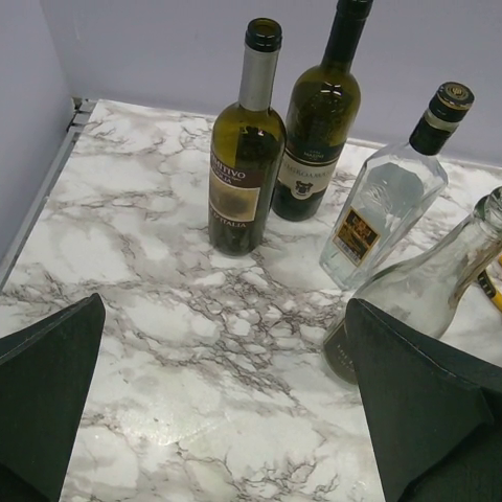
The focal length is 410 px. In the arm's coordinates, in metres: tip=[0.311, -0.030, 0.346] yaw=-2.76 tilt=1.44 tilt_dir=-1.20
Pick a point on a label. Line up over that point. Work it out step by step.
Label: pixel (357, 237)
Where the gripper would land: (202, 441)
Gap right in the picture ≈ 0.156 m
Gap up in the picture ≈ 0.194 m
Picture right, in the arm's axes = (cos(yaw), sin(yaw)) = (cos(-2.76), sin(-2.76)) = (-0.928, -0.372)
Picture up, in the arm's axes = (-sin(yaw), cos(yaw)) = (0.372, -0.928)
Move = gap right × picture right + gap up × picture up = 0.156 × (-0.928, -0.372) + 0.194 × (0.372, -0.928) = (-0.073, -0.238) m
Target = tip + move = (0.311, -0.030) + (-0.073, -0.238) = (0.238, -0.268) m
Length of the move = √((-0.073)² + (-0.238)²) = 0.249 m
Lined up already (within 0.02 m)? 0.249 ≥ 0.02, so no
